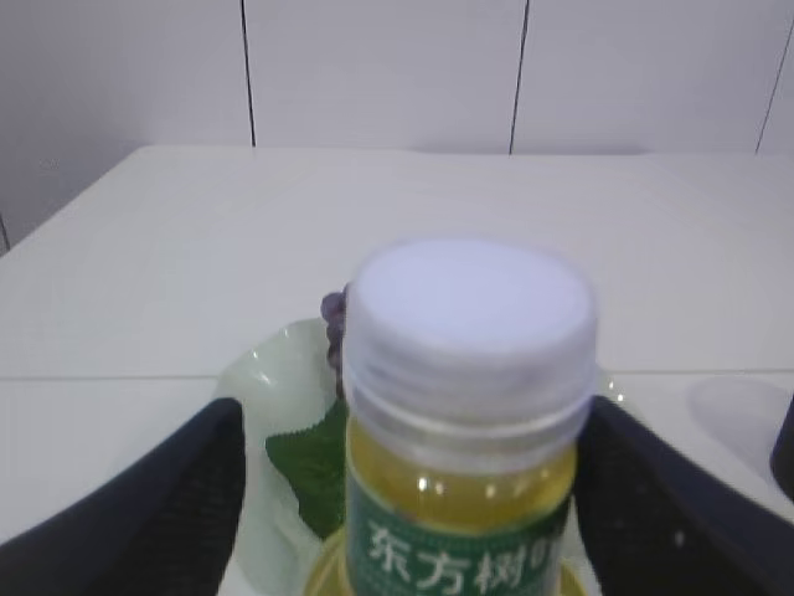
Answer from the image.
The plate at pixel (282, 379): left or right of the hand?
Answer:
Left.
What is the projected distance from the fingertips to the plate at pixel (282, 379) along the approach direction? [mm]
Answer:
194 mm.
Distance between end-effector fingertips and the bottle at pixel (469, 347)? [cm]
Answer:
4.2 cm.
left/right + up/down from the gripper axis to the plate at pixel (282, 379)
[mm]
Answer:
Left: 67 mm; down: 101 mm.
